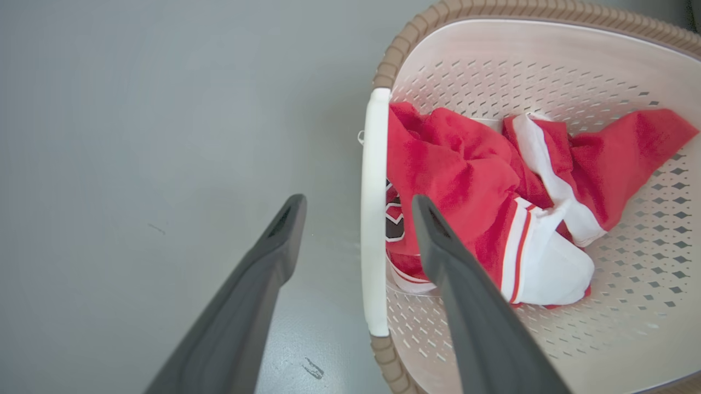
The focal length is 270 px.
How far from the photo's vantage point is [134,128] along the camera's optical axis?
0.218m

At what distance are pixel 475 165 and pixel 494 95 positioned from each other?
0.079 m

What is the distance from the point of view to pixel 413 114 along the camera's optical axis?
7.34 inches

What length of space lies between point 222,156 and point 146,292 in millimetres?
127

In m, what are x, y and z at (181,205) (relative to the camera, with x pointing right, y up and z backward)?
(-0.142, -0.014, -0.223)

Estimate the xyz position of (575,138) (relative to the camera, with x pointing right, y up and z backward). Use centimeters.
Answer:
(17.9, 4.0, -20.4)

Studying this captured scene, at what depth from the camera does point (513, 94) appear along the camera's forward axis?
0.631 feet

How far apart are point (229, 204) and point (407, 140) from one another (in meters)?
0.157

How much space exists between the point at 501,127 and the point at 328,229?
0.553 feet

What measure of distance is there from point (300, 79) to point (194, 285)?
200mm

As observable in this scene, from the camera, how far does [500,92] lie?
193 mm

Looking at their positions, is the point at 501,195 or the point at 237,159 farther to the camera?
the point at 237,159

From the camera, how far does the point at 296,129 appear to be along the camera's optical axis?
0.794 feet

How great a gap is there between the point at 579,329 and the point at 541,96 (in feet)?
0.583

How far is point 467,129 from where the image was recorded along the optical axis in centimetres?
17.5

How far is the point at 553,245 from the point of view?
7.29 inches

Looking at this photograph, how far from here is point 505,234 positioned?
176 millimetres

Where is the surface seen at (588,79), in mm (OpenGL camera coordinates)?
(158, 72, -168)

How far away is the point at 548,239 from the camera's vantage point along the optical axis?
18.0 cm
